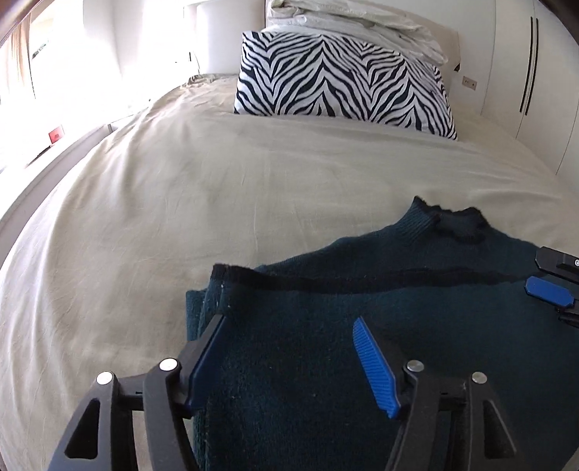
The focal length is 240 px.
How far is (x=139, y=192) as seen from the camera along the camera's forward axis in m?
0.26

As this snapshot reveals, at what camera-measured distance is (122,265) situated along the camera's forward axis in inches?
6.99

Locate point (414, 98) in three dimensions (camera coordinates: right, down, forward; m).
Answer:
(0.313, -0.353, 0.465)

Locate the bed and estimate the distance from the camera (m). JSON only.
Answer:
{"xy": [135, 239], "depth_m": 0.202}

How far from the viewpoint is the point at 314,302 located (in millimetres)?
151

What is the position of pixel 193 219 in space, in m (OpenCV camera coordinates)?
(-0.095, -0.017, 0.223)

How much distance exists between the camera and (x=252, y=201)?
242 millimetres

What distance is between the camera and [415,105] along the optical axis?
468 millimetres

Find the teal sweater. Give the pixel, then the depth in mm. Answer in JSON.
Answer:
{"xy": [303, 375], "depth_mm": 117}

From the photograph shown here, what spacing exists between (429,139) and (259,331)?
51.9 cm

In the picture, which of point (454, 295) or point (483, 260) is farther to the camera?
point (483, 260)

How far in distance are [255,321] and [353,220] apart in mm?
135

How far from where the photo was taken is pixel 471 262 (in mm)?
174

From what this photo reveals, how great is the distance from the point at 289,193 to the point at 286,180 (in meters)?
0.03

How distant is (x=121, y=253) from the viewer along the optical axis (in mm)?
188

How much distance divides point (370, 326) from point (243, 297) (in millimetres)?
83

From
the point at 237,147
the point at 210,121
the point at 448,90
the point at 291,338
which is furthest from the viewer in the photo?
the point at 448,90

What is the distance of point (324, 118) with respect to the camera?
18.87 inches

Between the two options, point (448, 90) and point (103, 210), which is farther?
point (448, 90)
